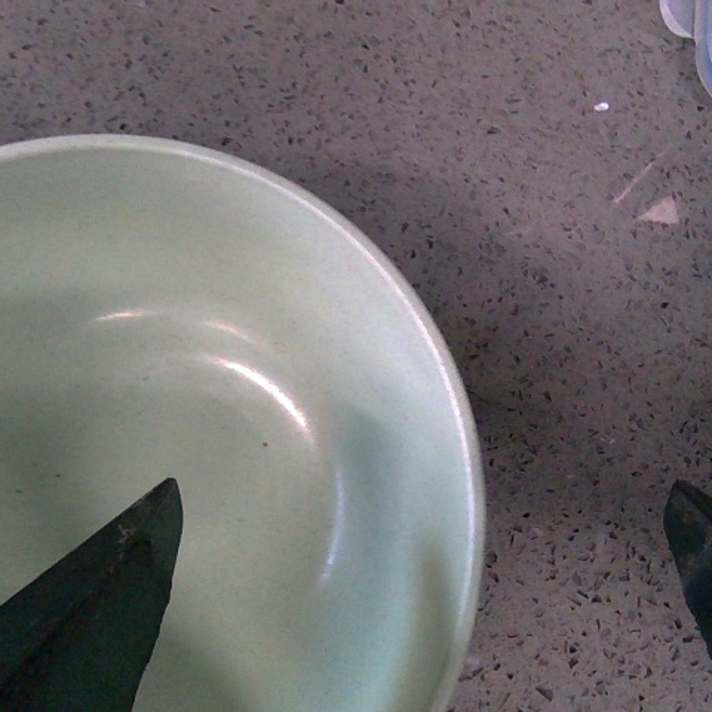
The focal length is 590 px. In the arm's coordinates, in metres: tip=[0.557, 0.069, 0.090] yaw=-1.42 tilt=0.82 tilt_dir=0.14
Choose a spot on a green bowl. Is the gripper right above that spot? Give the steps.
Green bowl: at (122, 312)
Where the gripper would land: (396, 504)
Offset right in the image ~ -0.066 m
Offset up in the image ~ 0.044 m
Image right, in the arm's axes = (cos(yaw), sin(yaw)) = (cos(-1.42), sin(-1.42)) = (0.150, -0.989)
Image up, in the arm's axes = (-sin(yaw), cos(yaw)) = (0.989, 0.150)
Move = offset right * image right + offset up * image up = -0.066 * (0.150, -0.989) + 0.044 * (0.989, 0.150) = (0.034, 0.072) m
New position = tip + move = (0.557, 0.069) + (0.034, 0.072) = (0.591, 0.141) m
Length of the move = sqrt(0.034**2 + 0.072**2) = 0.080 m
Lined up (within 0.02 m)? 0.080 >= 0.02, so no
